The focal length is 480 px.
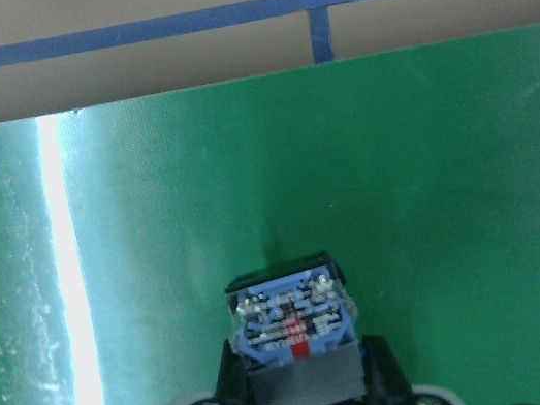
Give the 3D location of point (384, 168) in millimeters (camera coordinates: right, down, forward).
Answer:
(42, -12, 176)

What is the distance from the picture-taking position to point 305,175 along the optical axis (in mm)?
177

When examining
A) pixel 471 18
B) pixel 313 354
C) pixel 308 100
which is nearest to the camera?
pixel 313 354

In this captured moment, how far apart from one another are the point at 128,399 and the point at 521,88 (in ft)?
0.617

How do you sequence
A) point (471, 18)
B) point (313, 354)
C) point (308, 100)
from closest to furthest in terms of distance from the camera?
point (313, 354), point (308, 100), point (471, 18)

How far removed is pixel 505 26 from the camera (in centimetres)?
23.4

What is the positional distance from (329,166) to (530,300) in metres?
0.090

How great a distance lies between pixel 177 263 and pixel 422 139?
10.2 cm

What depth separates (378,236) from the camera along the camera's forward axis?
0.179 m

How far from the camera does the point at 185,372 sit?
0.613 ft

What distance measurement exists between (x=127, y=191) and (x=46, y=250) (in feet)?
0.128

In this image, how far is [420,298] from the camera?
0.181m

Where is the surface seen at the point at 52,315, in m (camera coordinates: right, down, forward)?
(-0.084, 0.044, 0.186)

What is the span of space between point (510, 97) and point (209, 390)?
151mm

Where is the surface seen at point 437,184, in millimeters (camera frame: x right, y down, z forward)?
(62, -7, 177)

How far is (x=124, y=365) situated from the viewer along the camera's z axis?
18.7cm

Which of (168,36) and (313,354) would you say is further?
(168,36)

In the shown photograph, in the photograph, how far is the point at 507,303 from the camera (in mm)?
180

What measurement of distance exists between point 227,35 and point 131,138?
0.091 m

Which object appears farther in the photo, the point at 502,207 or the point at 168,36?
the point at 168,36

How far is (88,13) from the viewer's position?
0.238 metres

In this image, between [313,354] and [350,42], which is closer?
[313,354]

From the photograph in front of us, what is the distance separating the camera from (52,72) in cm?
24.1
